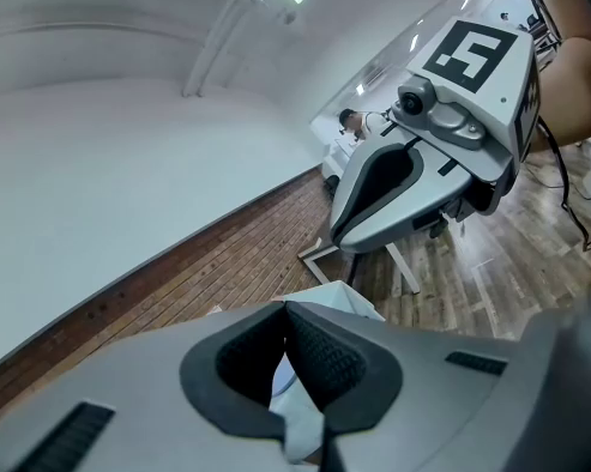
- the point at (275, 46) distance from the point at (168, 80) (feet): 6
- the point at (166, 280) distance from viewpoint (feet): 3
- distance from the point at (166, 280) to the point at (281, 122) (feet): 9
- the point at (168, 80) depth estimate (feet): 4
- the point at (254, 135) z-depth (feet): 6
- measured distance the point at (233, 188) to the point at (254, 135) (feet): 3
